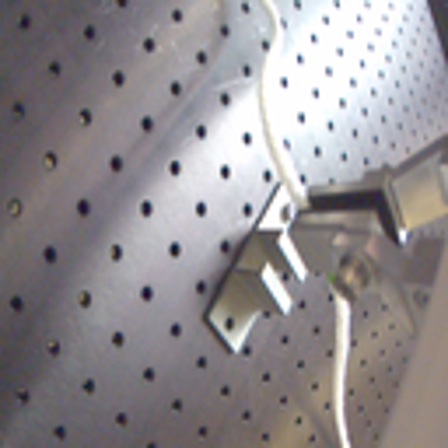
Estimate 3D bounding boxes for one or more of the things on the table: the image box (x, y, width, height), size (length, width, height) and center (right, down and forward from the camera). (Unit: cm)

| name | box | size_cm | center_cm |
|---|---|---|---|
| silver metal bracket | [206, 186, 98, 168] | [8.3, 3.1, 2.8] | [2.7, 2.1, 22.3] |

